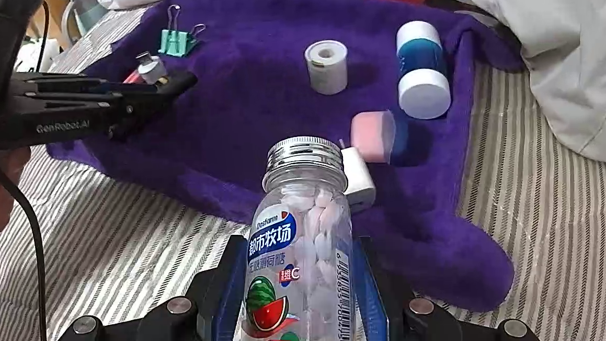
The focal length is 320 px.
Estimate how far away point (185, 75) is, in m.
0.244
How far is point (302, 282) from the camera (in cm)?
9.2
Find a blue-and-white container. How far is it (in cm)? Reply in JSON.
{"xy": [420, 68], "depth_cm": 19.6}
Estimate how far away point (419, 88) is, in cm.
19.1
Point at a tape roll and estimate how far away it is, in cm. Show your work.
Pixel: (326, 66)
Edges: (307, 67), (347, 67)
Apparent size = 347 − 307 = 40 px
Physical size ≈ 2.9 cm
Depth = focal length × physical size ÷ apparent size = 320 × 2.9 ÷ 40 = 23.2 cm
